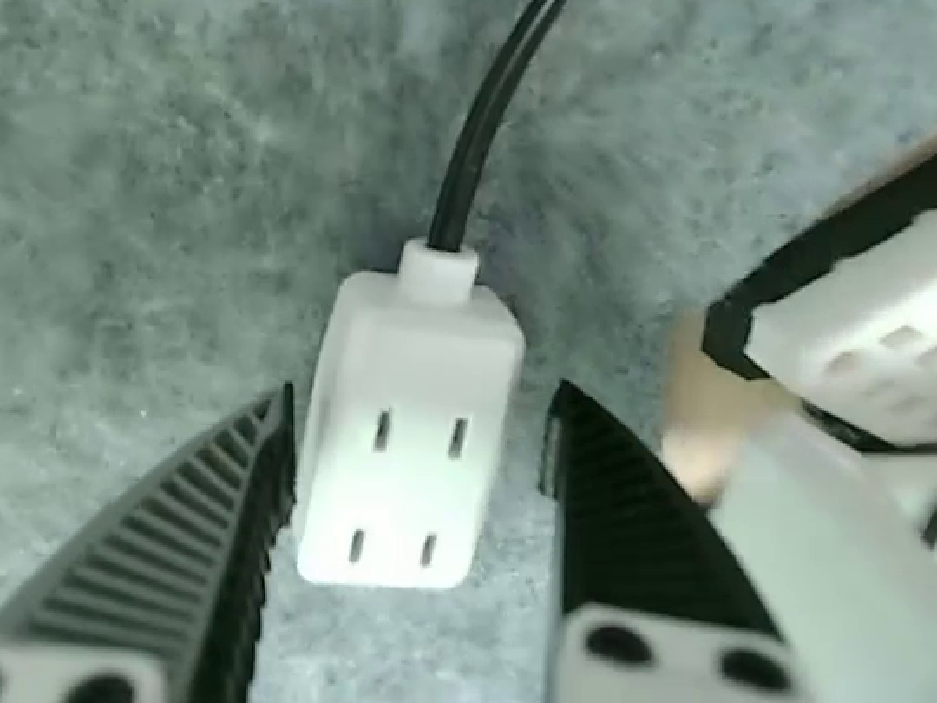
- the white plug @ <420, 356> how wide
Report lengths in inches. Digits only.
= 1.2
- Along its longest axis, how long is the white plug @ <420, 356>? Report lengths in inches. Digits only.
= 2.2
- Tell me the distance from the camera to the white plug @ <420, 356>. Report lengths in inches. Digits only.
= 4.6
